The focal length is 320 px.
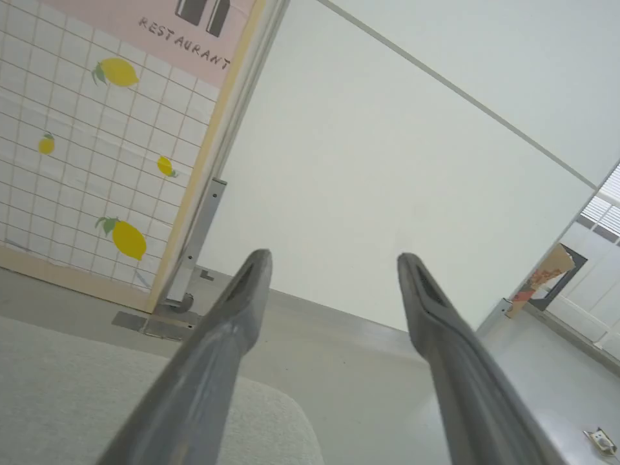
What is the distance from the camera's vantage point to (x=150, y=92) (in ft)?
2.15

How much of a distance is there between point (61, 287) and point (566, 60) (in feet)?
5.14

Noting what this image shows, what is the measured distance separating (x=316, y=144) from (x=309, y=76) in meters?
0.18

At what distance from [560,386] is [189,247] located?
2.21 m

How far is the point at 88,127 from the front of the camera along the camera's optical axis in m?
0.68

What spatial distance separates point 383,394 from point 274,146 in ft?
2.90

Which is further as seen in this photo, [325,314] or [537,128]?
[325,314]

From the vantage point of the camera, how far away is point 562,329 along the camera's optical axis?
106.67 inches

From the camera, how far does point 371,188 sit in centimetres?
100.9

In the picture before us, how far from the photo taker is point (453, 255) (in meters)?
1.15

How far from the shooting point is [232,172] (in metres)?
0.95

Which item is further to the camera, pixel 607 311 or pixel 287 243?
pixel 607 311

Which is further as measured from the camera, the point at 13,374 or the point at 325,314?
the point at 325,314

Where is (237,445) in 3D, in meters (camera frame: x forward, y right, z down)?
(0.322, -0.074, 0.217)

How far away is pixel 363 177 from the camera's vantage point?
0.99 metres

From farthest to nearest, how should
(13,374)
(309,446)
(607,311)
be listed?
(607,311) → (309,446) → (13,374)

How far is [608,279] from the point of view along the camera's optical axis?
8.317 feet

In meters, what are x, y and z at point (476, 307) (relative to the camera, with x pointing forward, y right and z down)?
(1.276, 0.686, 0.307)

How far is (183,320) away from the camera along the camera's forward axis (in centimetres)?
92.8

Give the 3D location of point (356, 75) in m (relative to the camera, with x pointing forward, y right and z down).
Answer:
(0.861, 0.129, -0.432)

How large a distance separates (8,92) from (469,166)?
1191 mm

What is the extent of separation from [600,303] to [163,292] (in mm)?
3405

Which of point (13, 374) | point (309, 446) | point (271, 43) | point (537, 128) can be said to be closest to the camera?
point (13, 374)
